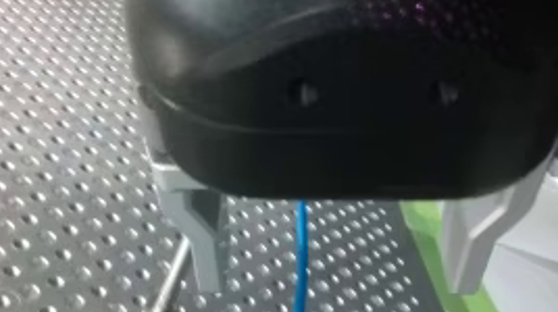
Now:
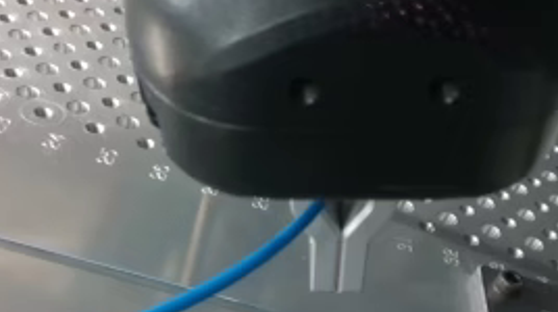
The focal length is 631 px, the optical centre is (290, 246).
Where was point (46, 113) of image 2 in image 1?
[4, 301]
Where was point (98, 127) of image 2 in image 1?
[51, 311]
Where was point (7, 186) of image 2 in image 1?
out of view
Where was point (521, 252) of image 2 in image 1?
out of view
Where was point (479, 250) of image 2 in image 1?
out of view
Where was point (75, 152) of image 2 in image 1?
out of view
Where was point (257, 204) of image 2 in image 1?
out of view
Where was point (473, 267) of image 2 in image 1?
out of view
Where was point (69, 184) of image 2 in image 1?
out of view
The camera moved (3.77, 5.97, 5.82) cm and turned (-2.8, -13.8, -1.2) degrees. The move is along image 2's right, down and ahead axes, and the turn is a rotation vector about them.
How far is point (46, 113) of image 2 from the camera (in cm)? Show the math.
In image 1: (4, 301)
Lens distortion: small
With the camera's turn undone = (4, 301) rotated by (2.8, 13.8, 1.2) degrees = (172, 263)
Shift in y = 263 - 113 = 150 px
Pixels from centre = 263 - 246 = 17 px
Depth = (focal length * move down - pixels from centre * move ahead) / shift = (631 * 5.97 - 17 * 5.82) / 150 = (3767.07 - 98.94) / 150 = 3668.13 / 150 = 24.5 cm
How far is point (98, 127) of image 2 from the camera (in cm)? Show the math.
In image 1: (51, 311)
Lens distortion: small
With the camera's turn undone = (51, 311) rotated by (2.8, 13.8, 1.2) degrees = (213, 274)
Shift in y = 274 - 127 = 147 px
Pixels from centre = 274 - 246 = 28 px
Depth = (focal length * move down - pixels from centre * move ahead) / shift = (631 * 5.97 - 28 * 5.82) / 147 = (3767.07 - 162.96) / 147 = 3604.11 / 147 = 24.5 cm
